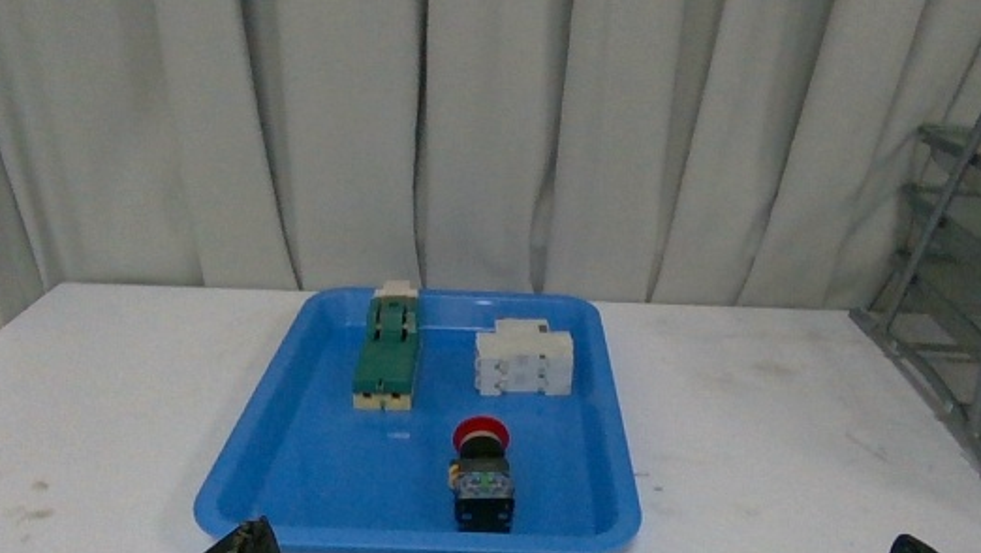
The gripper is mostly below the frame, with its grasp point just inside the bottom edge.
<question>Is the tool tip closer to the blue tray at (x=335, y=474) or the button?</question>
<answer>Nearer: the button</answer>
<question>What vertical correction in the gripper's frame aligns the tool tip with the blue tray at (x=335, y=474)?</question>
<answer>Down by 245 mm</answer>
